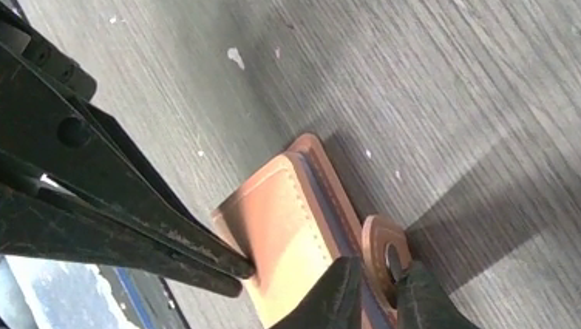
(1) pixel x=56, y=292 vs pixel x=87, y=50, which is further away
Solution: pixel x=56, y=292
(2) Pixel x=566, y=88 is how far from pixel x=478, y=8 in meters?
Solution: 0.025m
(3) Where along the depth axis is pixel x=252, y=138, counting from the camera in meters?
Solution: 0.237m
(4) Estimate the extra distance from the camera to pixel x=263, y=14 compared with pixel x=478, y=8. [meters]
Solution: 0.071m
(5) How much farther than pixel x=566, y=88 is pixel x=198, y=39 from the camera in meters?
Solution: 0.124m
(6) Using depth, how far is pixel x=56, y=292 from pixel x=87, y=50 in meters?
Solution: 0.390m
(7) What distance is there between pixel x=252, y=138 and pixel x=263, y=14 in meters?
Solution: 0.049m
